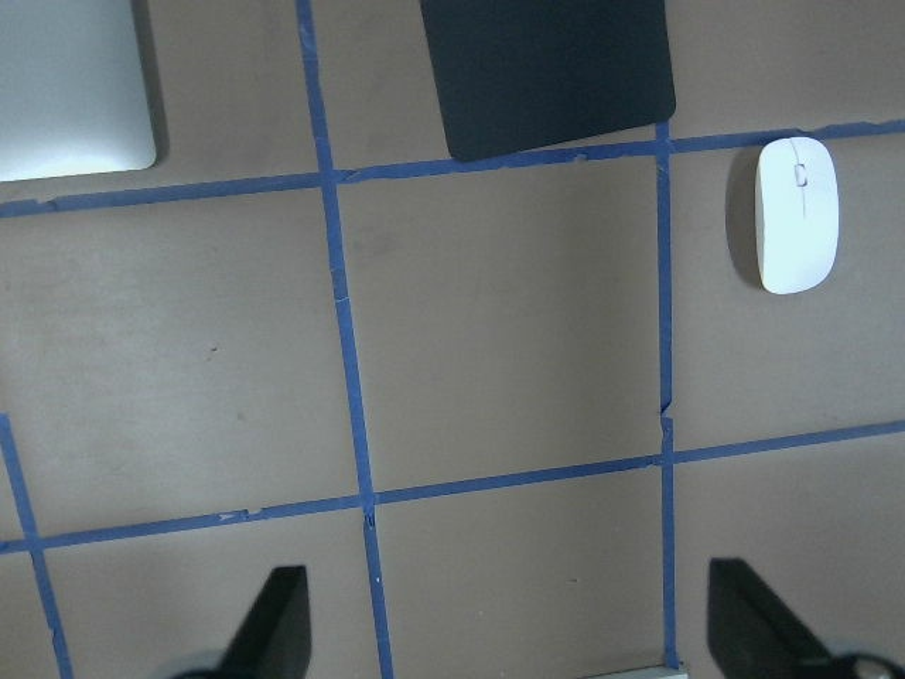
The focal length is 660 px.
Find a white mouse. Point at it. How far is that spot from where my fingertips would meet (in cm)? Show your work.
Where the fingertips would meet: at (503, 576), depth ≈ 16.0 cm
White mouse: at (796, 194), depth ≈ 46.7 cm
Forward = object depth - fingertip depth = 46.7 - 16.0 = 30.7 cm
Right of the fingertips ≈ 23.1 cm
Down from the fingertips ≈ -16.1 cm
Total distance = √(forward² + right² + down²) = √(30.7² + 23.1² + (-16.1)²) = 41.7 cm
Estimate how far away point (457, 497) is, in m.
0.514
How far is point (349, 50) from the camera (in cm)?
43.7
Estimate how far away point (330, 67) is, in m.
0.438
